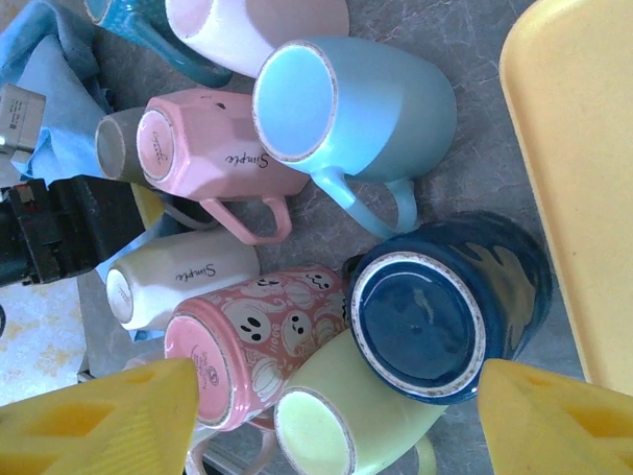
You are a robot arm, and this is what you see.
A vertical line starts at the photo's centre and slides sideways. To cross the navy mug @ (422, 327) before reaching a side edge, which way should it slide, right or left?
right
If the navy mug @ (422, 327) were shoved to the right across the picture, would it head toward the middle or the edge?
the edge
